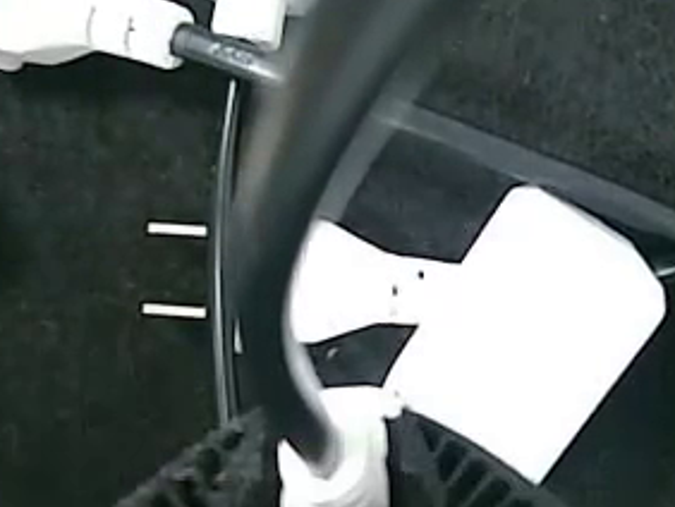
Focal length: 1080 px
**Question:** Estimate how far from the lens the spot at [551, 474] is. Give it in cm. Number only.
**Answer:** 16.3

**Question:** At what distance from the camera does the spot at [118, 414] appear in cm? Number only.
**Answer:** 17.9

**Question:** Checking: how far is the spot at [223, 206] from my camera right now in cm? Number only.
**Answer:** 17.7

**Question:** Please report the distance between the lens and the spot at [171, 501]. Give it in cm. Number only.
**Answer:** 11.3

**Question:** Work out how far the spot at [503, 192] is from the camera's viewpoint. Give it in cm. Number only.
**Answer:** 16.8

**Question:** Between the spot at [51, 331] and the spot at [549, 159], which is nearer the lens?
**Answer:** spot at [549, 159]

